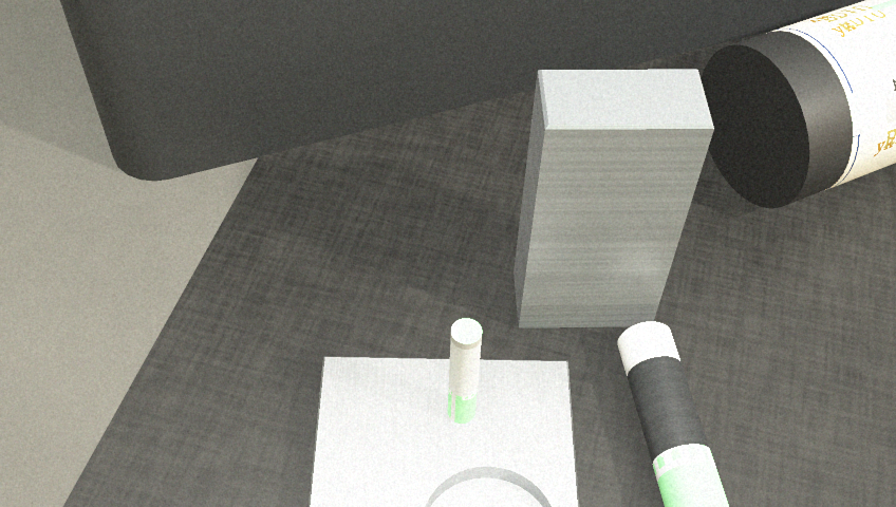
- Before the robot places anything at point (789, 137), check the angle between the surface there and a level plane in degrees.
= 90
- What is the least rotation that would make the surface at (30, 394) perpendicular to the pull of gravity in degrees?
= 0
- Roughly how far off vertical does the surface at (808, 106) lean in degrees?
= 53
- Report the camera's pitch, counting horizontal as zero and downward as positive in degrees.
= 51
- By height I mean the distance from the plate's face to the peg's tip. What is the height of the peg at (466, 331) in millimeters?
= 36
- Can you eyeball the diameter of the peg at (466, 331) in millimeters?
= 7
